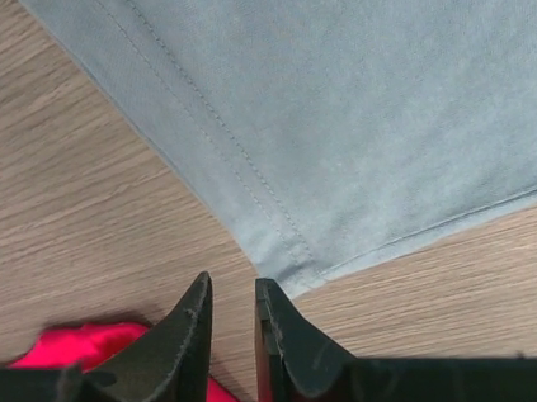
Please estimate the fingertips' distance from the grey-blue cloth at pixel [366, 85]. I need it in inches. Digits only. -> 2.7
